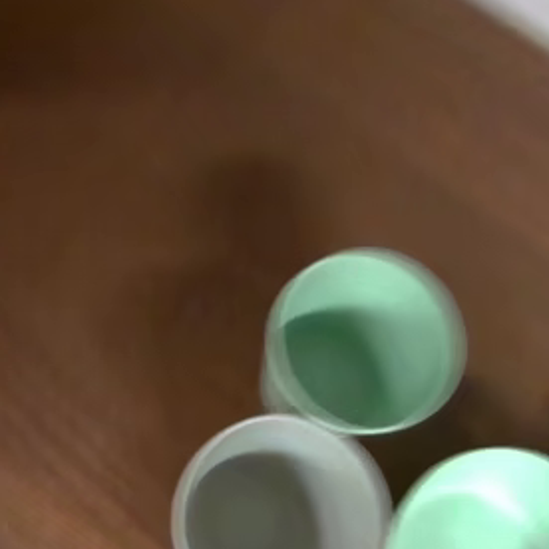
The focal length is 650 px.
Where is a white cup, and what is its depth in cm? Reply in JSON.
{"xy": [283, 498], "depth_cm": 31.7}
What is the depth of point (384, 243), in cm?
37.2
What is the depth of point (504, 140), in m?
0.411
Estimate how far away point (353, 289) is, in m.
0.292
